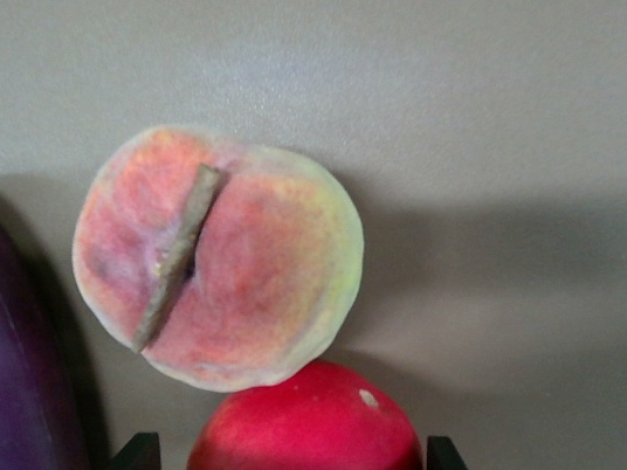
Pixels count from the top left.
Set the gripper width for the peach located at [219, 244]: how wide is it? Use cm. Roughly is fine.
Approx. 8 cm
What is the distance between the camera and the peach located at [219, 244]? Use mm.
Approx. 113 mm
